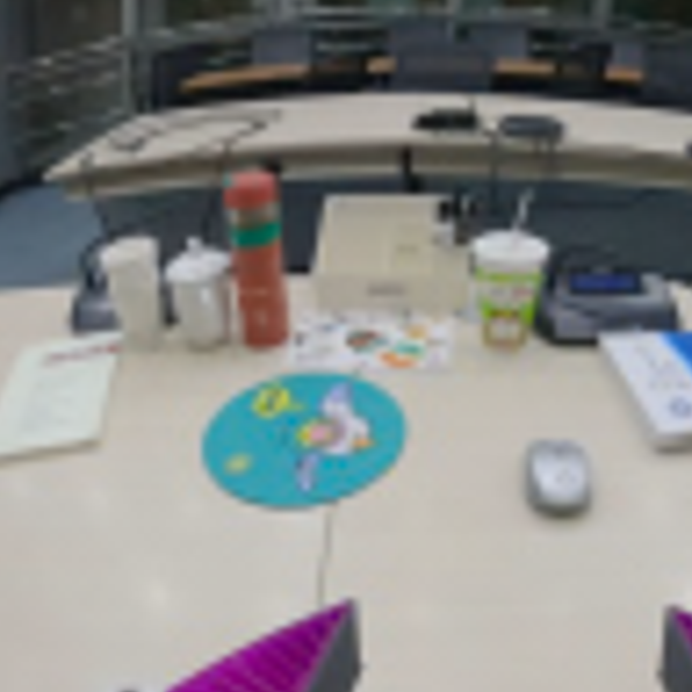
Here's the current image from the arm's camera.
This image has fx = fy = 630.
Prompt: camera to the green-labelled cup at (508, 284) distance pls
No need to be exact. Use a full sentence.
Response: Along the camera's viewing axis, the green-labelled cup at (508, 284) is 72 centimeters out.

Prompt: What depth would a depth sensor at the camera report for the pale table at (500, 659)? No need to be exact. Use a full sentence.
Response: Seen from the camera, the pale table at (500, 659) lies at a depth of 42 centimeters.

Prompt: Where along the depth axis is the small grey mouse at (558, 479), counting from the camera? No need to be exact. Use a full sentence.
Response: In this image, the depth of the small grey mouse at (558, 479) is roughly 54 centimeters.

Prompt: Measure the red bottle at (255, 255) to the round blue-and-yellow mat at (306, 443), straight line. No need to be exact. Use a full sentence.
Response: The round blue-and-yellow mat at (306, 443) lies at a distance from the red bottle at (255, 255) of about 25 centimeters.

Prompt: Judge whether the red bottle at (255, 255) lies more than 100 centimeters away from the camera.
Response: no

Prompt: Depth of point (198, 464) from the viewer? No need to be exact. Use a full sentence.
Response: Measured from the camera, point (198, 464) is 65 centimeters away.

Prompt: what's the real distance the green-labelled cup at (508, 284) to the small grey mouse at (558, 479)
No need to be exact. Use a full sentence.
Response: A string stretched from the green-labelled cup at (508, 284) to the small grey mouse at (558, 479) would measure 27 centimeters.

